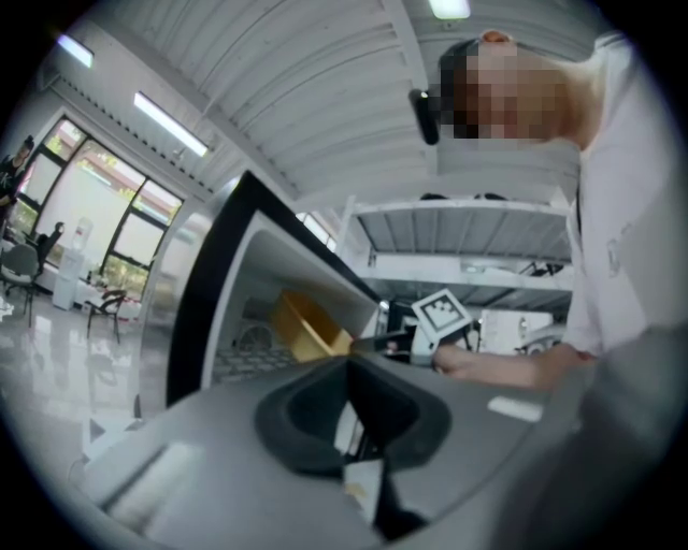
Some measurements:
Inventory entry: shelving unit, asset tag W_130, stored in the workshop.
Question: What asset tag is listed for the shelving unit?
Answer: W_130

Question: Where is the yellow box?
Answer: The yellow box is at the opening of the box-shaped appliance.

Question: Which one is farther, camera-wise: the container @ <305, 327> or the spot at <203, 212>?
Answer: The container @ <305, 327>.

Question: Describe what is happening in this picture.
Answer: A person in a light-coloured top, with their face pixelated, leans in from the right and reaches towards a yellow box at an open, box-shaped appliance. Dark gripper parts are in the foreground. Behind them is a bright room with metal shelving, large windows, chairs and strip lights on the ceiling.

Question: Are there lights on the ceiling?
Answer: Yes, there are.

